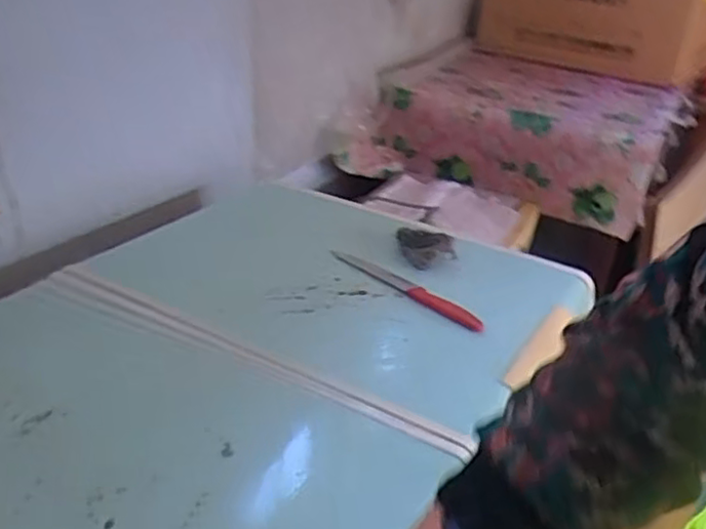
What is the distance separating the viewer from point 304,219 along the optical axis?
3.128ft

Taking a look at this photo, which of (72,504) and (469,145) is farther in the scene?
(469,145)

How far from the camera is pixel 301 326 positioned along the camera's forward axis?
29.26 inches

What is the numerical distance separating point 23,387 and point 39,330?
0.079 meters

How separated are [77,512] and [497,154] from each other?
1209mm

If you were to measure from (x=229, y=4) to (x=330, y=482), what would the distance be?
2.349ft

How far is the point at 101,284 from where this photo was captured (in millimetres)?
782

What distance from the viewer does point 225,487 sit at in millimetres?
527

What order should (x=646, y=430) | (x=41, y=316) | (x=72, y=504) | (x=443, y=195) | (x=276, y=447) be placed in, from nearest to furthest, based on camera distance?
1. (x=646, y=430)
2. (x=72, y=504)
3. (x=276, y=447)
4. (x=41, y=316)
5. (x=443, y=195)

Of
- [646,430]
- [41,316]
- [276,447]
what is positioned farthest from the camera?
[41,316]

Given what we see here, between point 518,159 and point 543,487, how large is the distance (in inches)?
49.72

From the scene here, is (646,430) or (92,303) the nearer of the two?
(646,430)

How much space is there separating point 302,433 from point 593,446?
0.975 ft

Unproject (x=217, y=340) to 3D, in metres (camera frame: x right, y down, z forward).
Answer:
(-0.138, 0.078, 0.702)

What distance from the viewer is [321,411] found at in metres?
0.598

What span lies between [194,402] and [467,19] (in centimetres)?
182.2

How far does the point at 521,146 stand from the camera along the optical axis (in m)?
1.511

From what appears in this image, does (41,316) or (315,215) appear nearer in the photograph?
(41,316)

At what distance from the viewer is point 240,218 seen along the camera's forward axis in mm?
943

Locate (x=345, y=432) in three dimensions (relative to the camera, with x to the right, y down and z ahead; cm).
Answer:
(-0.6, 14.2, 58.0)

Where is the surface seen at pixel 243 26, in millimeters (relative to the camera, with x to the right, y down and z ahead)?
(-169, -369, 1067)

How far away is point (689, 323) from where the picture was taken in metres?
0.296

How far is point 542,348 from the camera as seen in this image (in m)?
0.746
